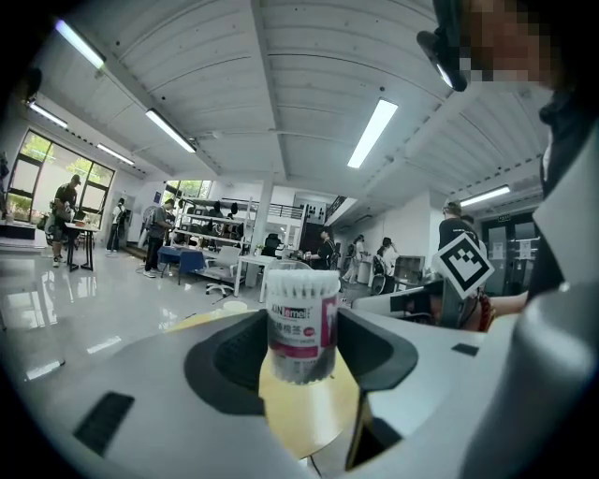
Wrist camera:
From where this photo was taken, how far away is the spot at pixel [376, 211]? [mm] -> 4498 millimeters, roughly.
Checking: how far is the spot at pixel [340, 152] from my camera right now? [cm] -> About 224.9 centimeters from the camera.
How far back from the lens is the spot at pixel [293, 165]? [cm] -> 294.1 centimeters, roughly.
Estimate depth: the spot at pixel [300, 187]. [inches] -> 134.6 inches, roughly.
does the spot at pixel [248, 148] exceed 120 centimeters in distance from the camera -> Yes
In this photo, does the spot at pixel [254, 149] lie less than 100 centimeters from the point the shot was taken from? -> No
